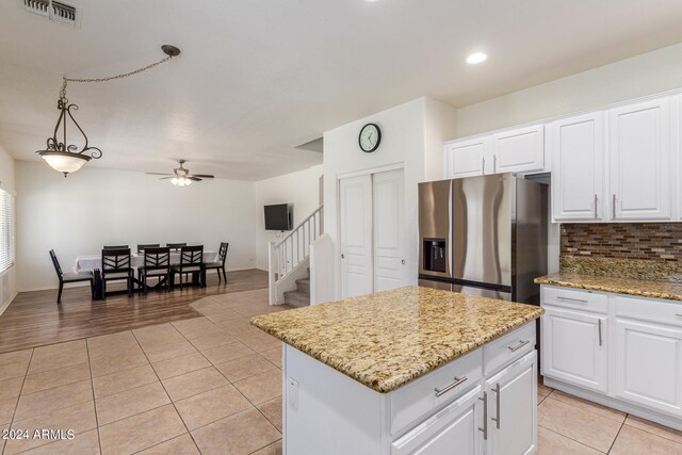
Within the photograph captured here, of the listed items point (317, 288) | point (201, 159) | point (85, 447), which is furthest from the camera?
point (201, 159)

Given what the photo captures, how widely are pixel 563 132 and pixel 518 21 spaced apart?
1.03 metres

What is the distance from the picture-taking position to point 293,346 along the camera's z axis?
136cm

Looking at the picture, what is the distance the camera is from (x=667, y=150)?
2285 mm

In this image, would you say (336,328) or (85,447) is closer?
(336,328)

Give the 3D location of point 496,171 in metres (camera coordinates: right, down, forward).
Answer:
(1.47, -0.54, 3.12)

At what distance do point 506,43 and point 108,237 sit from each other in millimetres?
8675

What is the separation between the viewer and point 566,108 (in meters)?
3.05

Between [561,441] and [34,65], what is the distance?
15.7 ft

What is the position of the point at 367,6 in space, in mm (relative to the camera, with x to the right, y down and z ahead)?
(162, -1368, 2033)

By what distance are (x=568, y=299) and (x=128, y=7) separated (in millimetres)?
3636

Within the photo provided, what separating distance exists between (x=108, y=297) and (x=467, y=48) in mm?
7085

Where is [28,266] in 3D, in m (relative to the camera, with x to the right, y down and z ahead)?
(-6.52, 0.82, 6.84)

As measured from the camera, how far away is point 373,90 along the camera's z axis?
129 inches

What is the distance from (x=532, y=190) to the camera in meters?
2.81

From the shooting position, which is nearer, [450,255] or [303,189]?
[450,255]

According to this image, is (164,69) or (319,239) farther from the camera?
(319,239)

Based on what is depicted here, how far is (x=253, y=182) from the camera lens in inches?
395

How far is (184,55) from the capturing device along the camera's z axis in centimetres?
259

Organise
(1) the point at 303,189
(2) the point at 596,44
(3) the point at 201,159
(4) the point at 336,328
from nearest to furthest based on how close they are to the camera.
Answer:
(4) the point at 336,328
(2) the point at 596,44
(3) the point at 201,159
(1) the point at 303,189

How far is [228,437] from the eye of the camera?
2.16 m

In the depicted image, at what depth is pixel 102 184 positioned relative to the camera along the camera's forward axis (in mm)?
7629

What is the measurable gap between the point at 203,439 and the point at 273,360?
1.23 metres
